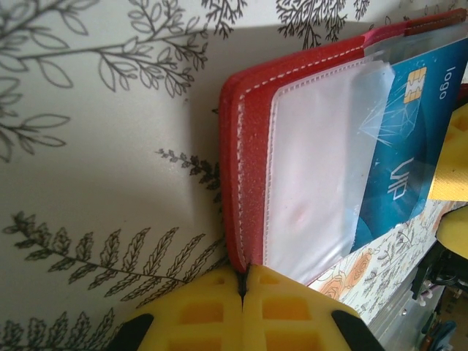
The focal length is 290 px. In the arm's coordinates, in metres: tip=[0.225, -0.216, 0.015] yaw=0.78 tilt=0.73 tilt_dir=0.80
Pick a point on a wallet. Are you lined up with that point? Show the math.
Wallet: at (332, 129)
Spot straight below the gripper: (234, 274)
Error right in the image ≈ 0.032 m
Error up in the image ≈ 0.046 m
Image right, in the arm's axes = (cos(yaw), sin(yaw)) = (cos(0.78), sin(0.78)) = (0.711, 0.703)
Image up, in the arm's axes = (-sin(yaw), cos(yaw)) = (-0.703, 0.711)
Move = error right * image right + error up * image up = 0.032 * (0.711, 0.703) + 0.046 * (-0.703, 0.711) = (-0.010, 0.055) m
New position = tip + move = (0.225, -0.216) + (-0.010, 0.055) = (0.215, -0.161) m
Length of the move = sqrt((-0.010)^2 + 0.055^2) = 0.056 m
Lined up (within 0.02 m)? 0.056 >= 0.02, so no
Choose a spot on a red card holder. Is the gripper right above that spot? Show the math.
Red card holder: at (247, 93)
Spot straight below the gripper: (234, 274)
Error right in the image ≈ -0.003 m
Error up in the image ≈ 0.061 m
Image right, in the arm's axes = (cos(yaw), sin(yaw)) = (cos(0.78), sin(0.78)) = (0.711, 0.703)
Image up, in the arm's axes = (-sin(yaw), cos(yaw)) = (-0.703, 0.711)
Move = error right * image right + error up * image up = -0.003 * (0.711, 0.703) + 0.061 * (-0.703, 0.711) = (-0.045, 0.041) m
New position = tip + move = (0.225, -0.216) + (-0.045, 0.041) = (0.180, -0.175) m
Length of the move = sqrt((-0.045)^2 + 0.041^2) = 0.061 m
Lined up (within 0.02 m)? 0.061 >= 0.02, so no
